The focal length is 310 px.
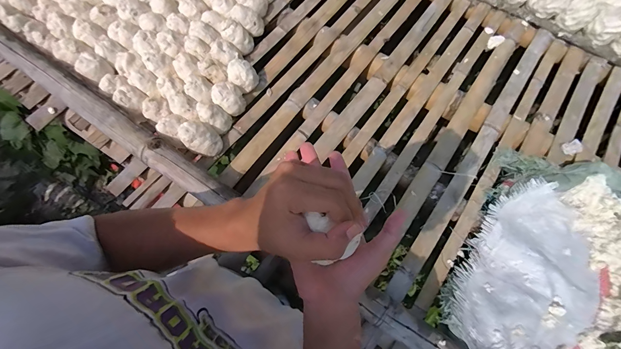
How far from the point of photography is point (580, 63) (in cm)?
89.2

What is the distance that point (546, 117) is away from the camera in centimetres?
81.1

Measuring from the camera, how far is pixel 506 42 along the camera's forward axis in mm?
886

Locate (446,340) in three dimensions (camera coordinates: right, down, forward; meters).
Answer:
(0.236, 0.289, 0.531)

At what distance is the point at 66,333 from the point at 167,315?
67mm

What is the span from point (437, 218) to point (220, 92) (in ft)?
1.874

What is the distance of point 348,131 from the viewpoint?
0.757 meters

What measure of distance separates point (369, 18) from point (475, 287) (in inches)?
29.88

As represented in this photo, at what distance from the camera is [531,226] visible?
682mm

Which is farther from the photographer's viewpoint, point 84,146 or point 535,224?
point 84,146

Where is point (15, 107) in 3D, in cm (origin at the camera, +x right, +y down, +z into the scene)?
(-108.5, -24.6, 112.3)

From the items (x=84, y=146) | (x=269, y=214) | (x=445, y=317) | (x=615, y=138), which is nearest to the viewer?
(x=269, y=214)

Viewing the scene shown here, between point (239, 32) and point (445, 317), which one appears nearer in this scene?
point (445, 317)

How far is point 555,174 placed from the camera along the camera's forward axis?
683mm

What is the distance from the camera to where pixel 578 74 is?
880mm

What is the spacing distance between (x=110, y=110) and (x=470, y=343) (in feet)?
2.716

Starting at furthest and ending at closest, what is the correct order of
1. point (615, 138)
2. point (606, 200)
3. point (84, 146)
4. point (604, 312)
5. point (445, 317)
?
point (84, 146) > point (615, 138) > point (606, 200) > point (604, 312) > point (445, 317)

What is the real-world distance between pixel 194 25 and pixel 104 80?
0.811 ft

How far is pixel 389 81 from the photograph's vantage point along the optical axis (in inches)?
32.29

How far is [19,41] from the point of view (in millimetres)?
687

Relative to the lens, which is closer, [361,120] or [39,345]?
[39,345]

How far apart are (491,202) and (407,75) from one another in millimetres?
394

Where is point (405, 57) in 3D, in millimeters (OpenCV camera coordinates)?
(266, -328, 858)
